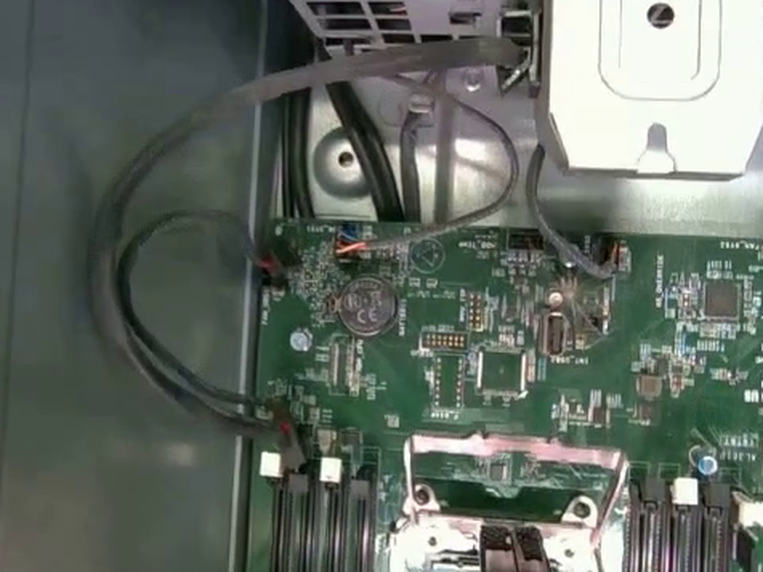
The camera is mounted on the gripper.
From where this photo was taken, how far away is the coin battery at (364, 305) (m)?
Roughly 0.223 metres from the viewpoint.
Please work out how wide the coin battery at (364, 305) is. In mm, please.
22 millimetres, roughly.
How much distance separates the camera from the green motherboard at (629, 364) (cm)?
Estimated at 22.0 centimetres.
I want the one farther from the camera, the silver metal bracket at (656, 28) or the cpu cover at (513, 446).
Probably the cpu cover.
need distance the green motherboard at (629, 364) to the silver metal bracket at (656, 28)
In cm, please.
I'd say 12.0 centimetres.
